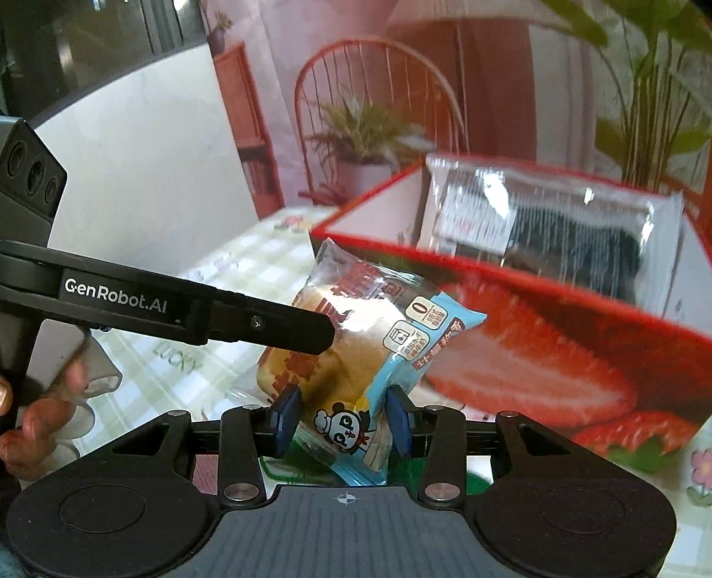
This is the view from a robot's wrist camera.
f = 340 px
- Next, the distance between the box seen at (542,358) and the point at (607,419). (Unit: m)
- Best guess: 0.070m.
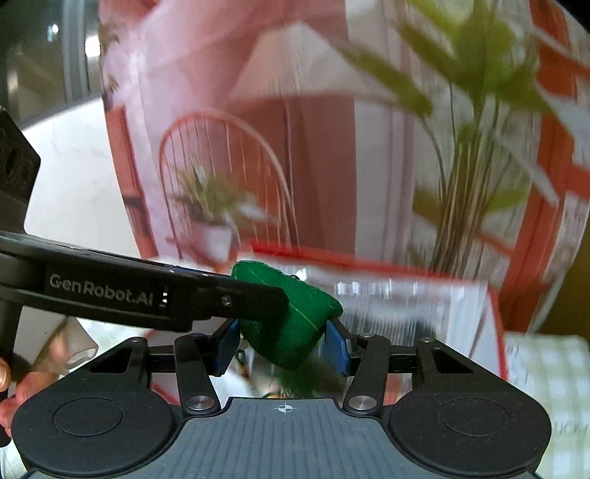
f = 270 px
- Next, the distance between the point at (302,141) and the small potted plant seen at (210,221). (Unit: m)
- Best guess: 0.299m.
